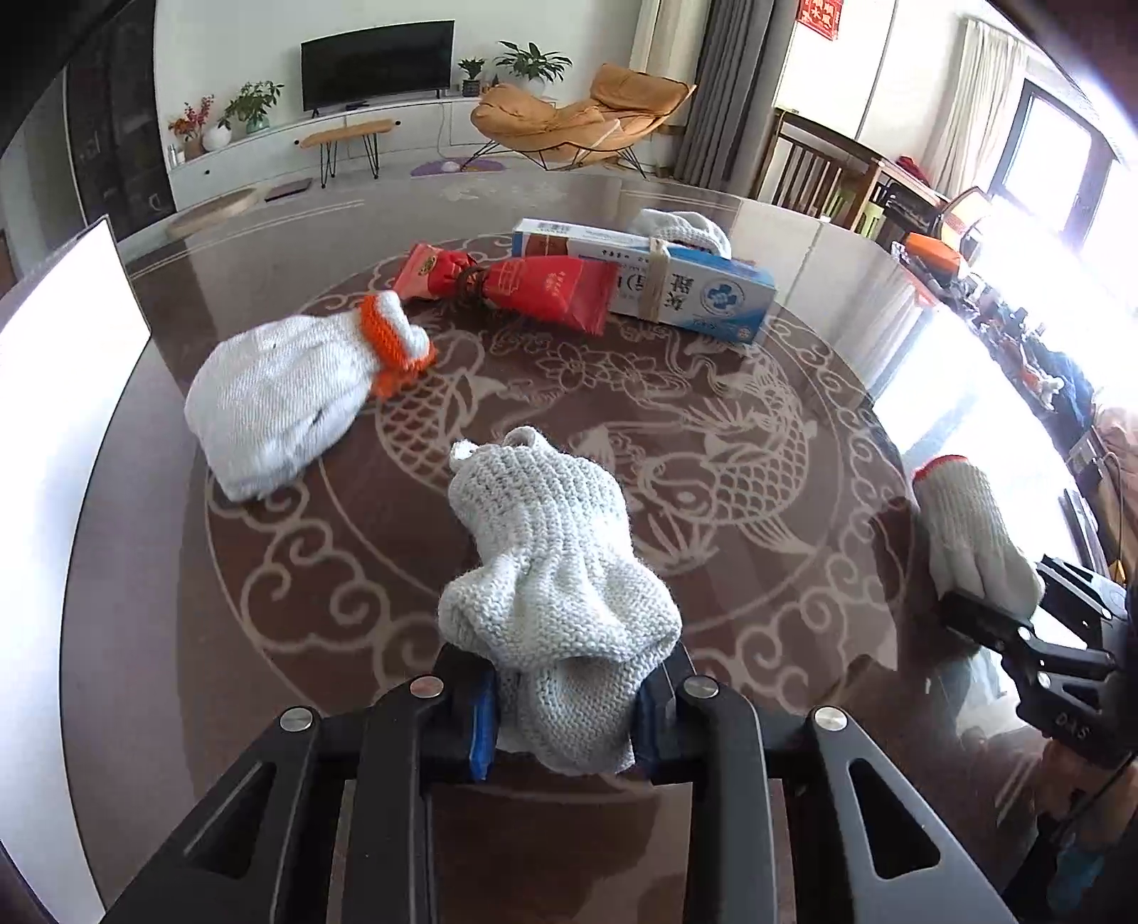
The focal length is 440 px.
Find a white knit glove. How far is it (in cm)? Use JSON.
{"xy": [570, 620], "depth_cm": 8.0}
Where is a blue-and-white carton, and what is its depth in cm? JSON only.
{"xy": [681, 286], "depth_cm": 20.9}
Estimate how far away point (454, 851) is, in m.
0.093
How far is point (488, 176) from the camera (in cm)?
37.6
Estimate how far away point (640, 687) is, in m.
0.085
